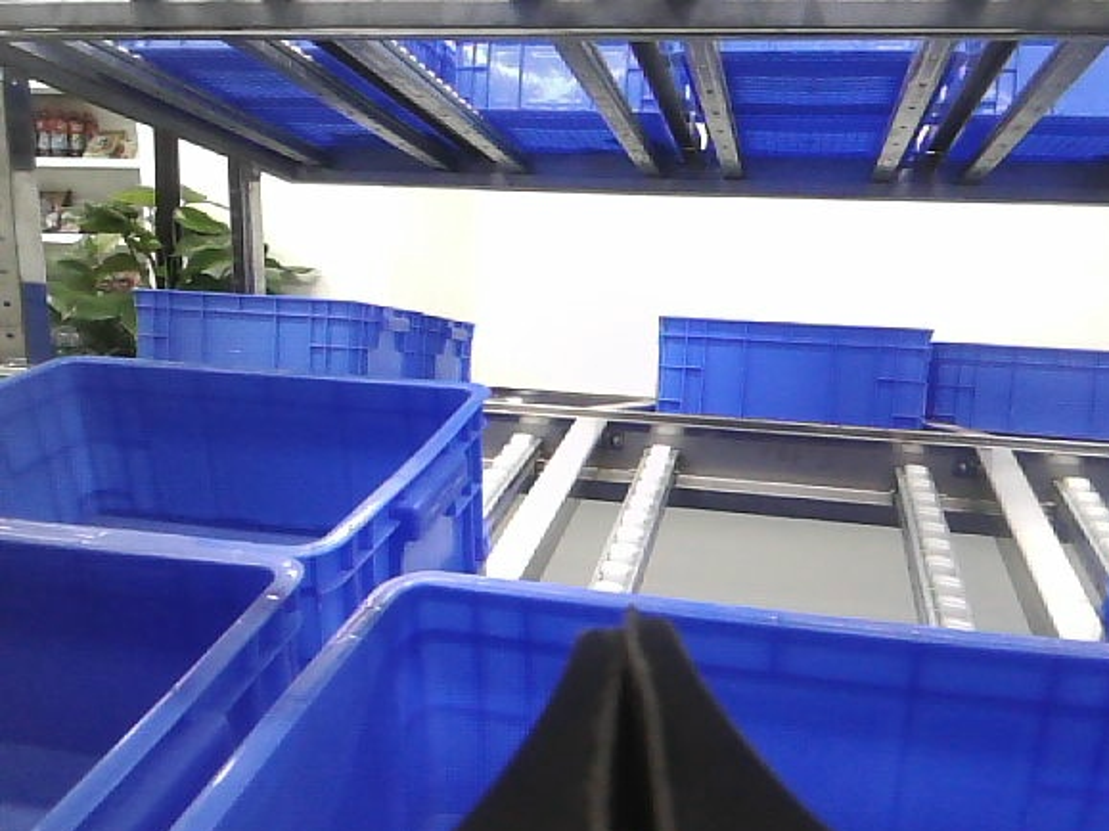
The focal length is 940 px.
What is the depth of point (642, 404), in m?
1.40
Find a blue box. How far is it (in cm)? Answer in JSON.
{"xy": [839, 374], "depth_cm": 148.1}
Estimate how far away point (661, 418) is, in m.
1.19
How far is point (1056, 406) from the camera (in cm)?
175.0
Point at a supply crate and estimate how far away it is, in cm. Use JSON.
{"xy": [1016, 776], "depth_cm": 48.6}
